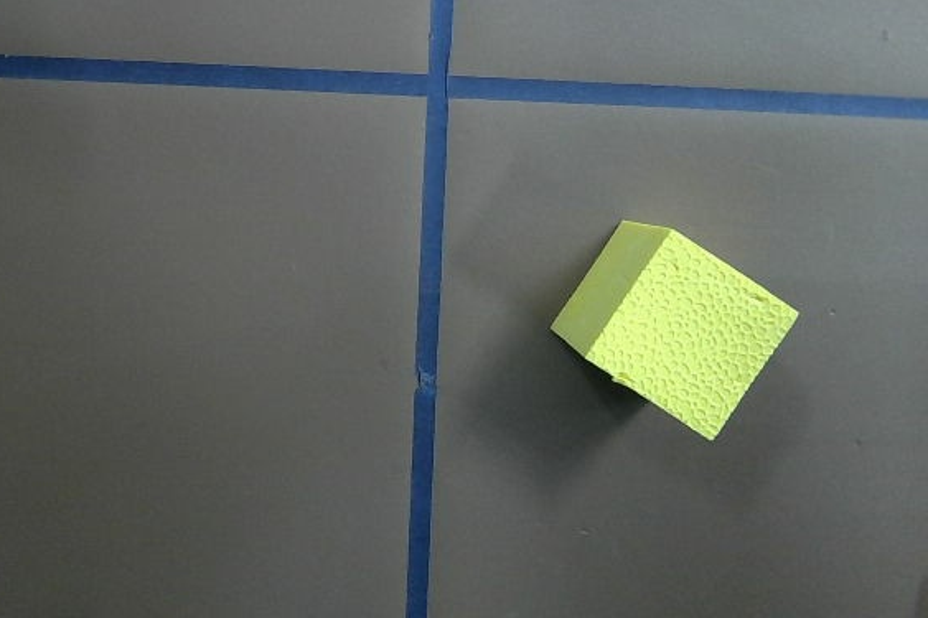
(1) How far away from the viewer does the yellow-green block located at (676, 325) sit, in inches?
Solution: I'd say 11.5 inches.
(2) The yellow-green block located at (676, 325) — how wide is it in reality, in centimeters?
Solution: It measures about 7.9 centimeters.
